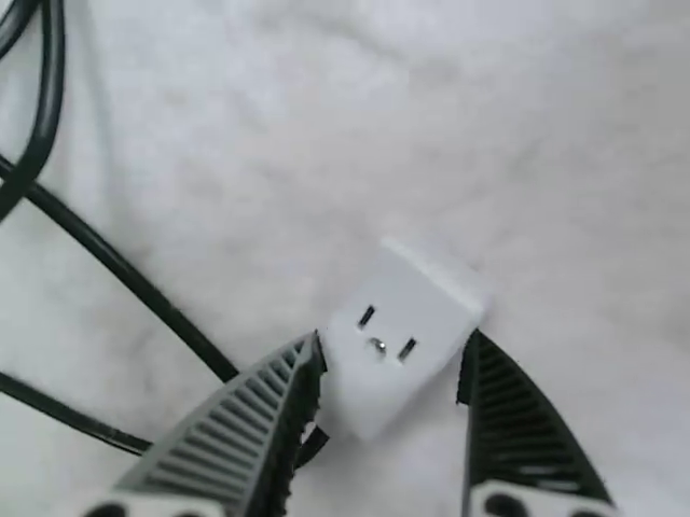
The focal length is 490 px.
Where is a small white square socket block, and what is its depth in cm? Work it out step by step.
Position in the image: (391, 336)
Edge pixels: (340, 307), (433, 375)
Size in the image = √((433 - 340)² + (375 - 307)²) = 115 px
Real size ≈ 3.1 cm
Depth = focal length × real size / size in the image = 490 × 3.1 / 115 = 13.2 cm
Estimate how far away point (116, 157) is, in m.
0.132
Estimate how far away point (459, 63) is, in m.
0.112
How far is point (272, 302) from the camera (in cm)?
13.9
